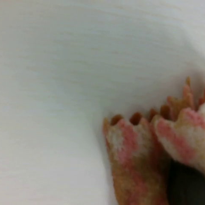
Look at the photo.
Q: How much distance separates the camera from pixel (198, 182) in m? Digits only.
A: 0.092
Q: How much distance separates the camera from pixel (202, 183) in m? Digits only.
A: 0.091
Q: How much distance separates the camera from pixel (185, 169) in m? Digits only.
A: 0.103
